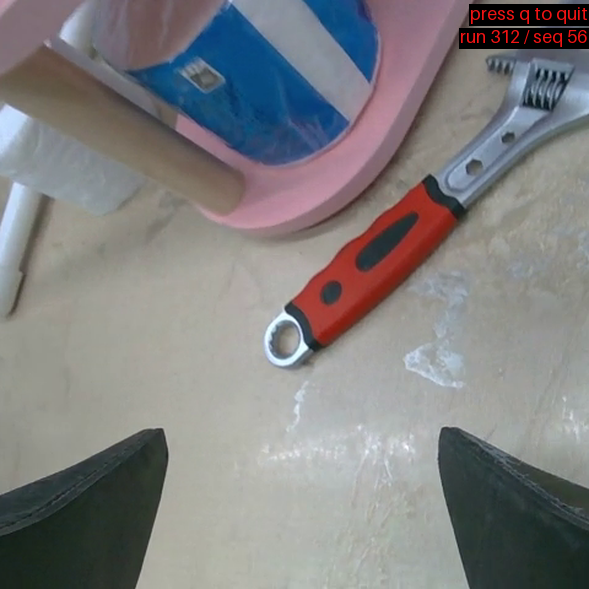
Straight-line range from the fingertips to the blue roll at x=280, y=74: 0.166 m.
